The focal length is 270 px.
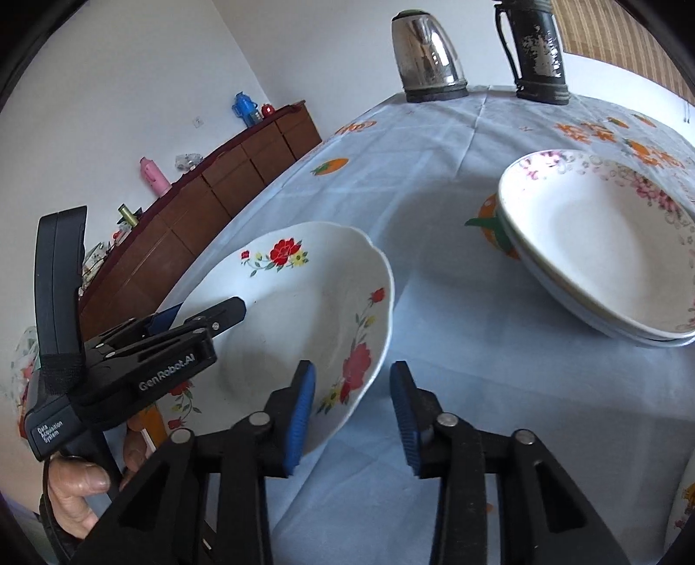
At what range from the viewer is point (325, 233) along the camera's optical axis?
0.18 meters

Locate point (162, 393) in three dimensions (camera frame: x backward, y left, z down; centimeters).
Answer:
(-9.7, 8.9, 4.4)

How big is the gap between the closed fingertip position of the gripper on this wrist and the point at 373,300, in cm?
3.7

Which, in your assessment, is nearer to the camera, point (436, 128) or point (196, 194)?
point (436, 128)

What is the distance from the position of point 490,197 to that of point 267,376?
0.22m

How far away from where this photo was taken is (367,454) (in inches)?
4.33

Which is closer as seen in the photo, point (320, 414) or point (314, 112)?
point (320, 414)

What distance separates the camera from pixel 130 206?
4.573 feet

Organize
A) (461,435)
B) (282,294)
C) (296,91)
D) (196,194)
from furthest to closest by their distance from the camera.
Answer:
1. (296,91)
2. (196,194)
3. (282,294)
4. (461,435)

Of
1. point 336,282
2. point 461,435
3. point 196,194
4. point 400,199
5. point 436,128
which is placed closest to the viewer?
point 461,435

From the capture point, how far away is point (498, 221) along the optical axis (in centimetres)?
17.0

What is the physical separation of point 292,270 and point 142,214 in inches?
77.48

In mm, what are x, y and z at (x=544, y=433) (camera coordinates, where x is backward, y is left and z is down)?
(-84, -86, 59)

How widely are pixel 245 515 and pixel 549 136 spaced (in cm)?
43.1

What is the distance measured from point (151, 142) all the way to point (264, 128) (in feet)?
3.10

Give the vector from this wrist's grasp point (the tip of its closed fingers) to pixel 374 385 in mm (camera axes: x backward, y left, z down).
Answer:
(-2, -11, 8)

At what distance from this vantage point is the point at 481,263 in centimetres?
15.3

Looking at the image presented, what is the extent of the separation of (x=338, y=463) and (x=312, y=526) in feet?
0.12

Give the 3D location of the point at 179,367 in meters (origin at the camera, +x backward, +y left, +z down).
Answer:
(-0.107, 0.083, 0.033)

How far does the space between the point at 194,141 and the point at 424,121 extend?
2203 millimetres

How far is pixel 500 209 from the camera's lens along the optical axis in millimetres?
129

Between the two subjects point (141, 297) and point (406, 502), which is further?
point (141, 297)

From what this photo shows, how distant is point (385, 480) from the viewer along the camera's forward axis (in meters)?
0.10

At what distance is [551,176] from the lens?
5.64 inches

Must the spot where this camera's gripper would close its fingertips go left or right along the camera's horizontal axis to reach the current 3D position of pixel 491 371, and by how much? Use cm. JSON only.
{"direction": "right", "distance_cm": 6.7}

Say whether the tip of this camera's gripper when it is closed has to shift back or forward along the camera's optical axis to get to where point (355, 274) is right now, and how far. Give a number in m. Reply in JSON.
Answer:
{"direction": "forward", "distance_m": 0.028}

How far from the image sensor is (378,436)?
0.11 metres
